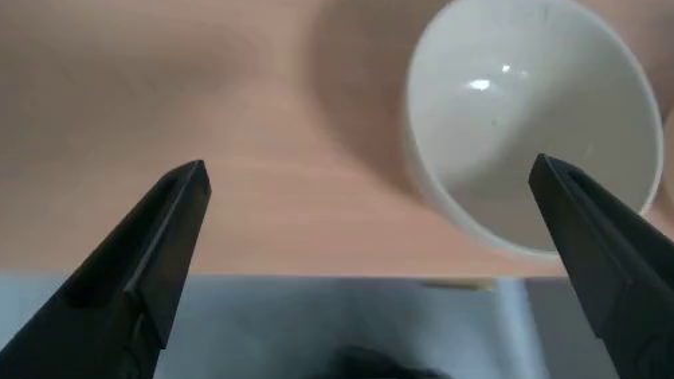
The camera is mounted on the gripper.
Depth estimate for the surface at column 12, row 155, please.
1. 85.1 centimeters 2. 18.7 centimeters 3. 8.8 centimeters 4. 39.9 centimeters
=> 2.
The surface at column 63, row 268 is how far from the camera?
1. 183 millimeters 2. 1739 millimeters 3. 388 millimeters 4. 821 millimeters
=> 1.
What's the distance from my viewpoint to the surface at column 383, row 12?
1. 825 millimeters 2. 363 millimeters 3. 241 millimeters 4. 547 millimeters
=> 3.
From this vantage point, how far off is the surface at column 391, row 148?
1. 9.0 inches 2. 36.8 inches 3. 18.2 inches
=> 1.
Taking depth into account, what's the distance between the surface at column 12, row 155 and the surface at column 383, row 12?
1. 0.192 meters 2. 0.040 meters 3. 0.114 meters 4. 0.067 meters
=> 1.
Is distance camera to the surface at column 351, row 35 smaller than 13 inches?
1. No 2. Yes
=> 2.
